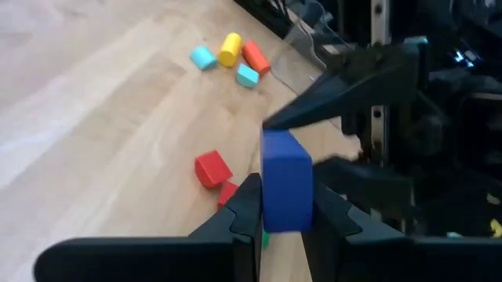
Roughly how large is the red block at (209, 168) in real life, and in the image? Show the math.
True size ≈ 3.8 cm
Opposite edges: (201, 155), (220, 183)
Size in the image = √((220 − 201)² + (183 − 155)²) = 34 px
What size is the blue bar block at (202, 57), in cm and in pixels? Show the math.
True size ≈ 3.5 cm
Opposite edges: (195, 49), (211, 67)
Size in the image = √((211 − 195)² + (67 − 49)²) = 24 px
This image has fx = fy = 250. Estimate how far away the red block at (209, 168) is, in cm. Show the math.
Distance = focal length × true size / size in the image = 250 × 3.8 / 34 = 27.9 cm
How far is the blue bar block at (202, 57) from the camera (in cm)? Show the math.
Distance = focal length × true size / size in the image = 250 × 3.5 / 24 = 36.5 cm
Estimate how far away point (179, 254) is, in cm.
3.5
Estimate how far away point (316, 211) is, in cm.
7.5
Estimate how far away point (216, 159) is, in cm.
29.4
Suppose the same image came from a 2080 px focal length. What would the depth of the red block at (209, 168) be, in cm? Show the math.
Distance = focal length × true size / size in the image = 2080 × 3.8 / 34 = 232.5 cm
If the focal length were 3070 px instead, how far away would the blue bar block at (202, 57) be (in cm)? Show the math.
Distance = focal length × true size / size in the image = 3070 × 3.5 / 24 = 447.7 cm
